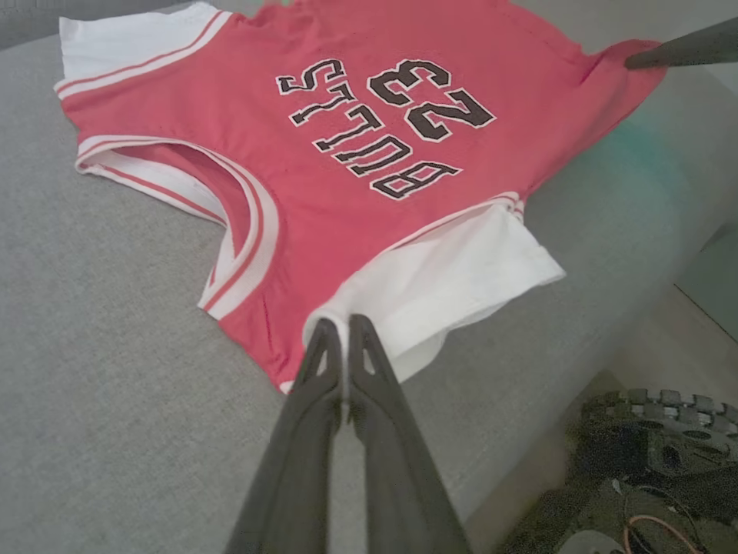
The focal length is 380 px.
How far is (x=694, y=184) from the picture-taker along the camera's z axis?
15.39 inches

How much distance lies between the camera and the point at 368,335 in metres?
0.09

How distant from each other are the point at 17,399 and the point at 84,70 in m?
0.25

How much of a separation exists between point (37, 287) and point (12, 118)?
0.475 feet

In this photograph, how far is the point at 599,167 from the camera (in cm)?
34.7

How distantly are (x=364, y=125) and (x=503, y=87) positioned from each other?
147 mm

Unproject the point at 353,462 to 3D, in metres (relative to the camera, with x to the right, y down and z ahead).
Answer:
(-0.008, 0.096, 0.190)

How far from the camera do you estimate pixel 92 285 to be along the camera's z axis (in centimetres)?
19.2

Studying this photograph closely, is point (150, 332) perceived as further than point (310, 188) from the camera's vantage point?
No

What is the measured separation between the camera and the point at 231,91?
278mm

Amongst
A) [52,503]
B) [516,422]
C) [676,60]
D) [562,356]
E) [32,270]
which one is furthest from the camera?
[676,60]

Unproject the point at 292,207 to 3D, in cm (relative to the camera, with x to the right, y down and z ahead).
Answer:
(-4.8, -4.4, 23.6)

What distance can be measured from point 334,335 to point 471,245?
0.260 feet

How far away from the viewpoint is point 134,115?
0.25 metres

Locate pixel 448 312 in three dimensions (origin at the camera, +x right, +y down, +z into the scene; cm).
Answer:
(2.7, 1.2, 12.8)

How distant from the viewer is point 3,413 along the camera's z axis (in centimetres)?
15.7

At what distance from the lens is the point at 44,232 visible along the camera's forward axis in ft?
0.66

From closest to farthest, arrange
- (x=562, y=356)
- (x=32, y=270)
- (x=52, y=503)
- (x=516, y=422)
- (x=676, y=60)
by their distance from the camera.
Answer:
(x=52, y=503), (x=32, y=270), (x=516, y=422), (x=562, y=356), (x=676, y=60)

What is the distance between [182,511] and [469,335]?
0.603 feet

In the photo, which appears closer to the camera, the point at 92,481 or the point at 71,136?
the point at 92,481

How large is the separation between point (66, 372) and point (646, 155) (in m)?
0.50

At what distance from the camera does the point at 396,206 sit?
0.25m

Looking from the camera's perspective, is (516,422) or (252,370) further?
(516,422)
